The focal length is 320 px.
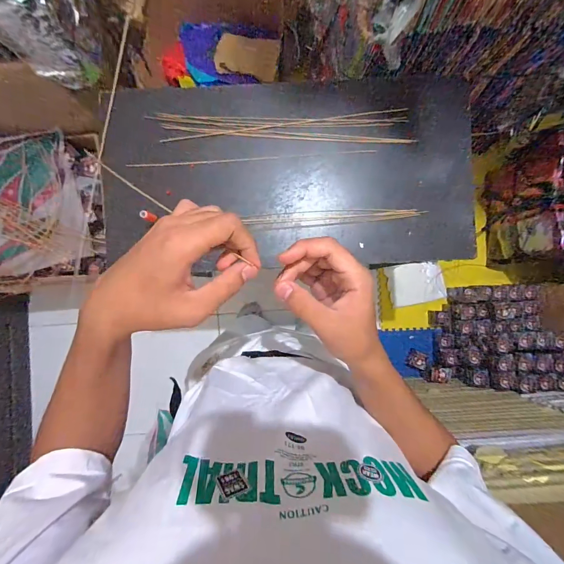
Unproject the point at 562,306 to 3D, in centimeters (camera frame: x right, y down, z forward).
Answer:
(100.7, 8.8, 116.0)

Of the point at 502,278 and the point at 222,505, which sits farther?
the point at 502,278

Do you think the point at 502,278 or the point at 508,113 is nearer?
the point at 508,113

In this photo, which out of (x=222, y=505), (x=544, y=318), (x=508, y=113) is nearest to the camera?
(x=222, y=505)

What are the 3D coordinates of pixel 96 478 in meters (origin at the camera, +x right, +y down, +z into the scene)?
(-0.174, 0.185, 0.304)

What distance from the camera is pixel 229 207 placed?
2.325 ft

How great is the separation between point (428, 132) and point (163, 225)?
65.2 cm

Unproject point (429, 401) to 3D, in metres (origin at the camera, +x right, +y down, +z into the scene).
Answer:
(0.527, 0.426, 1.157)

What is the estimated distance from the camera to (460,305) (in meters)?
1.310

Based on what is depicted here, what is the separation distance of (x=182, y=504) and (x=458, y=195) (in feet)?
2.390

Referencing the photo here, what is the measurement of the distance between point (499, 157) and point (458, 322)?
2.261 ft

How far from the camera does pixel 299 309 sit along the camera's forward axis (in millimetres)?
282

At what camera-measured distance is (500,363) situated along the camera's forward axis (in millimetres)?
1164

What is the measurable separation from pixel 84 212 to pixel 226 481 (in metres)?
1.045

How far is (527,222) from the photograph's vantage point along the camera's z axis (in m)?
1.132

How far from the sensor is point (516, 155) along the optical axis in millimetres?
1247

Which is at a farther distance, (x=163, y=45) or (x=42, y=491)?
(x=163, y=45)

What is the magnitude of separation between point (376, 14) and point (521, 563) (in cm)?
90.6

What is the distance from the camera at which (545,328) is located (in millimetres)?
1224

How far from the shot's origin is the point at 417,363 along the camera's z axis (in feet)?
4.403

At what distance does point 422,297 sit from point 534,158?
637mm

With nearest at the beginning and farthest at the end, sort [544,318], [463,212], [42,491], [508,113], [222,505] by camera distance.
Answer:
[222,505]
[42,491]
[463,212]
[508,113]
[544,318]

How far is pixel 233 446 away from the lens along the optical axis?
27.2 cm
